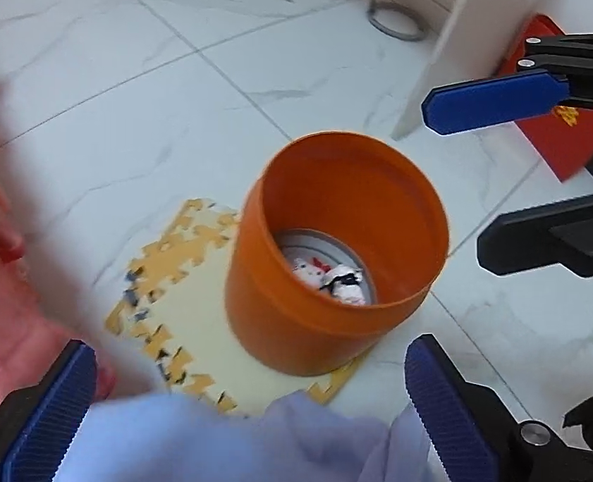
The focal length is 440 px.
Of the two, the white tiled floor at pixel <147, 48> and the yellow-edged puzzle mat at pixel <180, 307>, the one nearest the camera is the yellow-edged puzzle mat.
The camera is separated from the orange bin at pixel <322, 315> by 0.413 m.
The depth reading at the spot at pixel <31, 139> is 0.828 m.
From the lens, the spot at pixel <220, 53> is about 1.057 m away.
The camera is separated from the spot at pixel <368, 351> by 0.749 m.
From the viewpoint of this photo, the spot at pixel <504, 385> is 0.761 m away.
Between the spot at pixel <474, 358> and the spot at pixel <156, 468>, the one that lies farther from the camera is the spot at pixel <474, 358>.
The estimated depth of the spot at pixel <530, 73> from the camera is 0.137 m.
